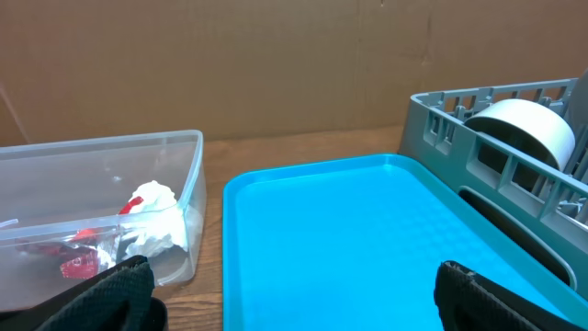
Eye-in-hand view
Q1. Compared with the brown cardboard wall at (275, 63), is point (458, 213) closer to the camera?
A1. yes

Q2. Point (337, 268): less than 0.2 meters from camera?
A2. no

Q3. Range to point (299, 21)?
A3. about 53.4 centimeters

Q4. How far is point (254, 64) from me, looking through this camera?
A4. about 56.2 centimeters

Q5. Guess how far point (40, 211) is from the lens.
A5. about 40.5 centimeters

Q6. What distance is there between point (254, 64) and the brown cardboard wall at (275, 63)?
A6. about 4.0 centimeters

